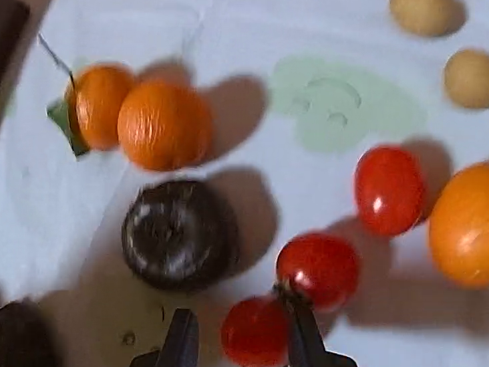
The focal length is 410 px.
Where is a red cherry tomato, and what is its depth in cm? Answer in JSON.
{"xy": [318, 265], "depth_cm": 12.7}
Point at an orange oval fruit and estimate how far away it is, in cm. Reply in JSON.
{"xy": [482, 213], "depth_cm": 10.5}
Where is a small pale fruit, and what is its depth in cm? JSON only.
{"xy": [475, 77], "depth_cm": 12.7}
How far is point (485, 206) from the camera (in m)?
0.10
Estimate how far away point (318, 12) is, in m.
0.18
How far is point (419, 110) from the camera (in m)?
0.15
